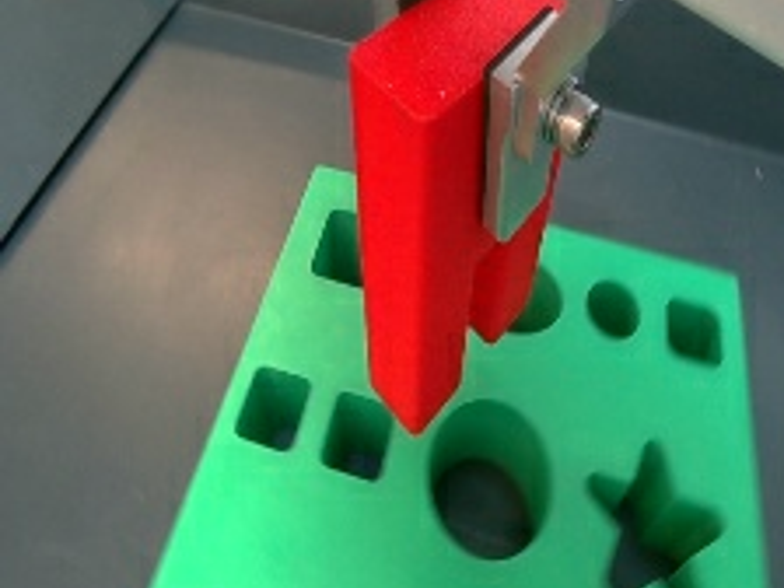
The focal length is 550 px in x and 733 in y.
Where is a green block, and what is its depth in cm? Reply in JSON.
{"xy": [323, 561], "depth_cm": 20.9}
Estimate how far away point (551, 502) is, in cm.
22.4
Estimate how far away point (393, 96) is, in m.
0.109
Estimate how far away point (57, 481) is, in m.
0.267
